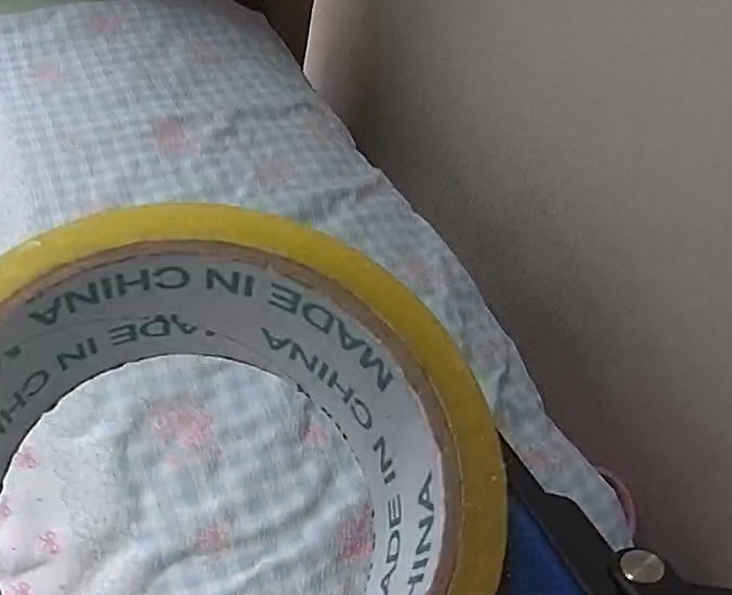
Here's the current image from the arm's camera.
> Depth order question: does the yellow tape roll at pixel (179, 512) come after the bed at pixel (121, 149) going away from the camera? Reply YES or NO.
NO
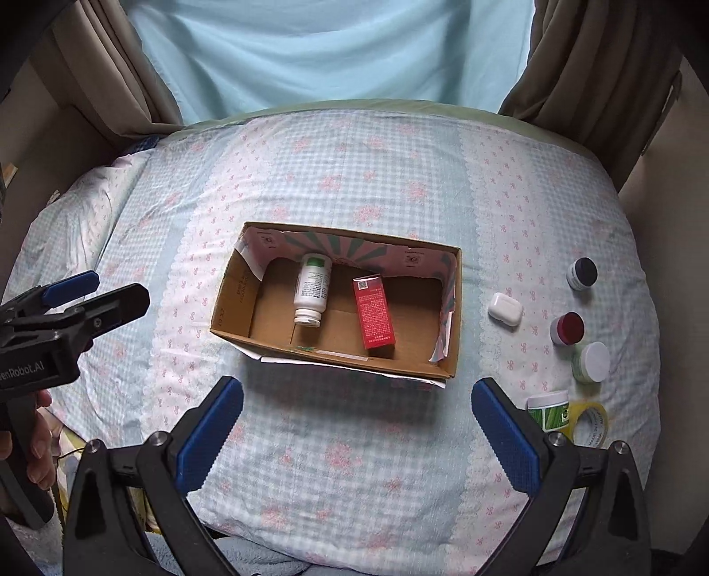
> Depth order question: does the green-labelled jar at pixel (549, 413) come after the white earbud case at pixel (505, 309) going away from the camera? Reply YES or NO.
NO
